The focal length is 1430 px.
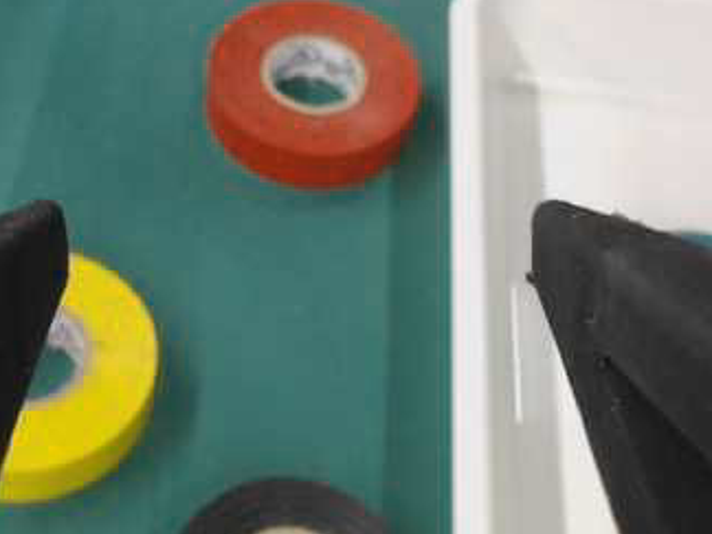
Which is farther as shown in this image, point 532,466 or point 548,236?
point 532,466

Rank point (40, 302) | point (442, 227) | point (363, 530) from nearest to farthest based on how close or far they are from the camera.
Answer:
point (40, 302), point (363, 530), point (442, 227)

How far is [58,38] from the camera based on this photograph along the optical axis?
1.606 ft

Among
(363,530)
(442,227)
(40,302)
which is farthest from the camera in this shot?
(442,227)

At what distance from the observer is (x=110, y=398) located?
0.395m

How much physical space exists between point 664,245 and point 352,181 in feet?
1.126

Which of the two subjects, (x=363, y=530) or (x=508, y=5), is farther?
(x=508, y=5)

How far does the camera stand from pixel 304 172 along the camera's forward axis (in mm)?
463

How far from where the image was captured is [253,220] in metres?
0.459

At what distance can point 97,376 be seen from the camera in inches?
15.71

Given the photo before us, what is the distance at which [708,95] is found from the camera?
51.7cm

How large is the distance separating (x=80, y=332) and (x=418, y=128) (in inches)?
5.87

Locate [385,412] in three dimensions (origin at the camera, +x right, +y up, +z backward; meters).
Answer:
(0.009, -0.043, -0.427)

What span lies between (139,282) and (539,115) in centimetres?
15.9

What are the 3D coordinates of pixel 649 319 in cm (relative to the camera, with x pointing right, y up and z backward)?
(2.4, -0.4, -11.8)

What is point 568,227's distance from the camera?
0.143 metres

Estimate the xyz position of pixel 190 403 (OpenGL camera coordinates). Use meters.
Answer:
(-0.048, -0.040, -0.417)

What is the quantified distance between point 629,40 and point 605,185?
5.4cm

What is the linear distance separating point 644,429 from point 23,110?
14.59 inches

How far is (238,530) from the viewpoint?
1.251 feet

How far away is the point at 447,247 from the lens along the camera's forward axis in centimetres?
46.6

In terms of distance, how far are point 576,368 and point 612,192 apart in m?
0.355

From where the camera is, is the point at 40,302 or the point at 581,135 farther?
the point at 581,135
